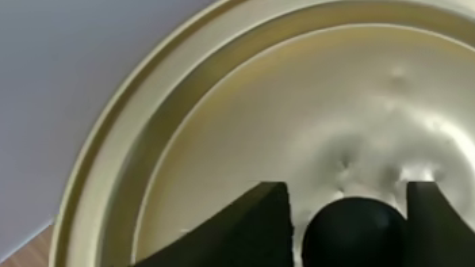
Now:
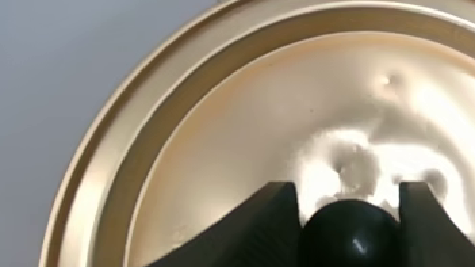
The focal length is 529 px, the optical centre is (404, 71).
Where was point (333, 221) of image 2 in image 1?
moved
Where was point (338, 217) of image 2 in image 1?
moved
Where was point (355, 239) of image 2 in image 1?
moved
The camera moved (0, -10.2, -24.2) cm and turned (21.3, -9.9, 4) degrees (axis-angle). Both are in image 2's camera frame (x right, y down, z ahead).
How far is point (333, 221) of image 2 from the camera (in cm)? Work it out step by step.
Same point in image 1: it moved, so can't triangulate
Depth ~ 12.3 cm
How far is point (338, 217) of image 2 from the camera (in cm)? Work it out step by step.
Same point in image 1: it moved, so can't triangulate
Depth ~ 12.3 cm
